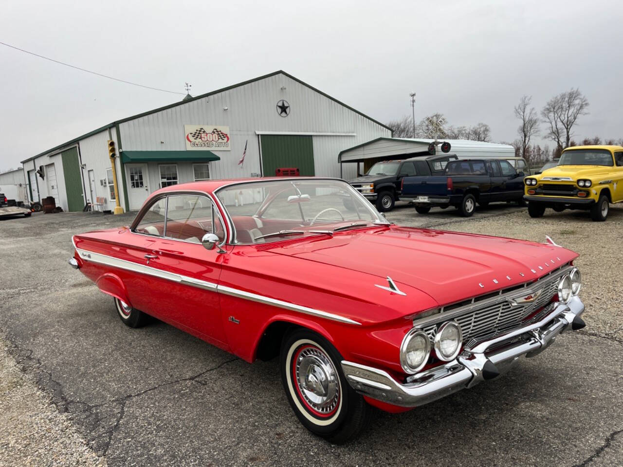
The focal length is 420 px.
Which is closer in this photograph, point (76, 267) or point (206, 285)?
point (206, 285)

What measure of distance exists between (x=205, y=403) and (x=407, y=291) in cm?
174

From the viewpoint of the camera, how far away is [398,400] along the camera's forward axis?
1954 mm

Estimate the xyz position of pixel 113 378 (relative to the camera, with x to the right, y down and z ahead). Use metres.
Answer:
(-1.58, 1.15, 3.36)

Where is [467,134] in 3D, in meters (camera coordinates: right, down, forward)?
(24.72, -15.77, 66.94)

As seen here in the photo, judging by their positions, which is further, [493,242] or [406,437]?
[493,242]

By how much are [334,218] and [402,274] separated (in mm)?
1422

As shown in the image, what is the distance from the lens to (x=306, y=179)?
372 centimetres

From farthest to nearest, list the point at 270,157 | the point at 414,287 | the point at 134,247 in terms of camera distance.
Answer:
the point at 270,157
the point at 134,247
the point at 414,287

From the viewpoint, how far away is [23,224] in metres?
18.7

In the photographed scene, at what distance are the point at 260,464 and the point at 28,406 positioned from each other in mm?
1877

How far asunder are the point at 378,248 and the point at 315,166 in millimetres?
22466

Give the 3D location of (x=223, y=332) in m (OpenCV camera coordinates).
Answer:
(-0.62, 0.70, 2.96)

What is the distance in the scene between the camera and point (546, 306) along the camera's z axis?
9.30 feet

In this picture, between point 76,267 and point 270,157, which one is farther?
point 270,157

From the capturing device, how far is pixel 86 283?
6.75m

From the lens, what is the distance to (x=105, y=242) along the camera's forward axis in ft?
14.4

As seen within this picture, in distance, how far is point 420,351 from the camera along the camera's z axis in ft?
6.70

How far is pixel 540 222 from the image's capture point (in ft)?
35.5

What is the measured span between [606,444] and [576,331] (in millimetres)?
1891

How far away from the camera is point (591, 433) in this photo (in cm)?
239

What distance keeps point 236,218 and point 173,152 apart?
60.4 ft

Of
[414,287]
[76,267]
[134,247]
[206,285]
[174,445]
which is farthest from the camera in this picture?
[76,267]
